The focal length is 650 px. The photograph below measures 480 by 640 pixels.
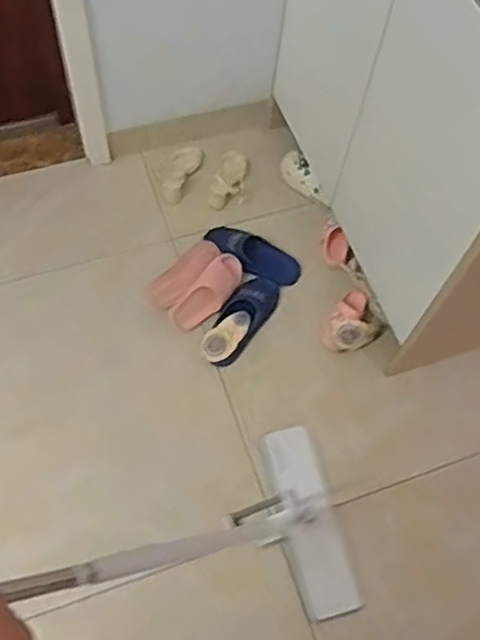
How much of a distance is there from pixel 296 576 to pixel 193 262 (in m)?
0.757

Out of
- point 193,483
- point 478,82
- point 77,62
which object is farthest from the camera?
point 77,62

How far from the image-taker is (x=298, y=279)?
1687 millimetres

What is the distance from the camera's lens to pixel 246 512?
1.218 metres

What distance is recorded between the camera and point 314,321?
163.0 cm

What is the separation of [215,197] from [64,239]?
0.426 metres

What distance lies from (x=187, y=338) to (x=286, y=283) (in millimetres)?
298

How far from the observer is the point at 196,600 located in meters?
1.418

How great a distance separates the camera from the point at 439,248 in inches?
61.21

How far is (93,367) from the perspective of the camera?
158.6cm

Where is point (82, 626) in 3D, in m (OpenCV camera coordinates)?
(-0.333, 0.641, 1.404)

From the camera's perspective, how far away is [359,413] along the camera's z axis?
156.0 centimetres

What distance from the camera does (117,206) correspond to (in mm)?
1762

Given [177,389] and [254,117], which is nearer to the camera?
[177,389]

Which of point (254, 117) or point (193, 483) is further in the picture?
point (254, 117)

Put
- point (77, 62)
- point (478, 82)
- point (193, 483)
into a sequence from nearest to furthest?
point (478, 82), point (193, 483), point (77, 62)

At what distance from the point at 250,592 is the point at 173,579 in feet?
0.565

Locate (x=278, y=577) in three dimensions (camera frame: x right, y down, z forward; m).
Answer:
(0.082, 0.542, 1.412)

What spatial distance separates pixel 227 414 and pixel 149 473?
221 mm

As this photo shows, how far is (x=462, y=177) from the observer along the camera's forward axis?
4.871 ft

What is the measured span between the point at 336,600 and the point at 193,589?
0.998 feet

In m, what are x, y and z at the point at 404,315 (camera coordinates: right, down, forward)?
(0.412, -0.015, 1.624)

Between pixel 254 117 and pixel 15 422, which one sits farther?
pixel 254 117
